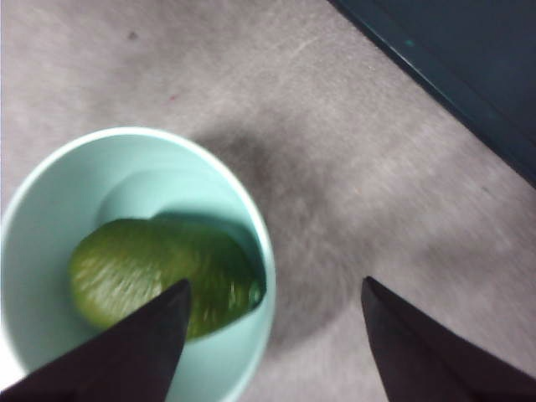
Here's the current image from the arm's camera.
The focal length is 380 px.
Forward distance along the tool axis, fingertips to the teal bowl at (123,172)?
6.7cm

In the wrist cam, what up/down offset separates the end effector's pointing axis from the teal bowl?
up by 2.0cm

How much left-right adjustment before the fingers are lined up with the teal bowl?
left by 7.2cm

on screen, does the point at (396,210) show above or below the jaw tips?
above

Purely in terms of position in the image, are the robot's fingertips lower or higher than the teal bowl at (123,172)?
lower

